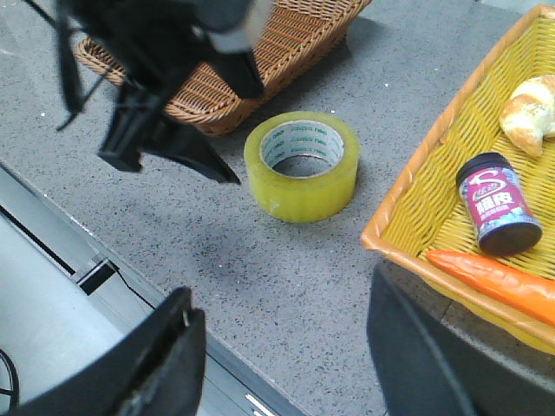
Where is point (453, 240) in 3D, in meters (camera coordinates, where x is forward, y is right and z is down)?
(0.375, 0.157, 0.037)

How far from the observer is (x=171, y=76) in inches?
10.03

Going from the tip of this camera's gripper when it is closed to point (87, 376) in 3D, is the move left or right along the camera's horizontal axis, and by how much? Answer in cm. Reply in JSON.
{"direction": "left", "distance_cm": 3.5}

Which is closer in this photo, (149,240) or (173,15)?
(173,15)

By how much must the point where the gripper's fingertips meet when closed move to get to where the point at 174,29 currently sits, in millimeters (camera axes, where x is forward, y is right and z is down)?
(127, -60, -128)

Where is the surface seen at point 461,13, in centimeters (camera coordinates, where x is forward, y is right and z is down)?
(64.3, 27.9, -27.6)

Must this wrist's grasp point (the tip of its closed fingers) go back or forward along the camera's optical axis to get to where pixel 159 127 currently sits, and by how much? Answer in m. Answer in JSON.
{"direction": "forward", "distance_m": 0.163}

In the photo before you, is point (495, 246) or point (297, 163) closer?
point (495, 246)

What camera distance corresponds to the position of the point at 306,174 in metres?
0.455

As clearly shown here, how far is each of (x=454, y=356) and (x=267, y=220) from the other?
0.345 metres

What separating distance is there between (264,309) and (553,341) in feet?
0.663

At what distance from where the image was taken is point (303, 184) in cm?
38.2

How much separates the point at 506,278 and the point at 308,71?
1.199 ft

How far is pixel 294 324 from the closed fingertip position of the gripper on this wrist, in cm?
24.2

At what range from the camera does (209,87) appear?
1.776 feet

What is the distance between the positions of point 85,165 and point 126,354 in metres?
0.450

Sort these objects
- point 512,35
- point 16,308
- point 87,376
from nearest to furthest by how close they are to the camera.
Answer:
1. point 87,376
2. point 512,35
3. point 16,308

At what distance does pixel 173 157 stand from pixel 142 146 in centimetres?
3.1

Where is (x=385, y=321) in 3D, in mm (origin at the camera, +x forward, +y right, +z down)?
(98, 25, 28)

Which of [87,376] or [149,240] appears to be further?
[149,240]

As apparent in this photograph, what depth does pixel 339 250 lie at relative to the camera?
390mm

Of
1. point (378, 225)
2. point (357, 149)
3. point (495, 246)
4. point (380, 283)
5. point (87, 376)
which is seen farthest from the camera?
point (357, 149)

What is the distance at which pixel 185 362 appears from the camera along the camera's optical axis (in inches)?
3.85

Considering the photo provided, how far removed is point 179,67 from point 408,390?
0.729 ft

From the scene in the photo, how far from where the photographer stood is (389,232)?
0.328 m

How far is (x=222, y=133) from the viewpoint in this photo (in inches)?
19.11

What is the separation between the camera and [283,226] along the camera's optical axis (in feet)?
1.351
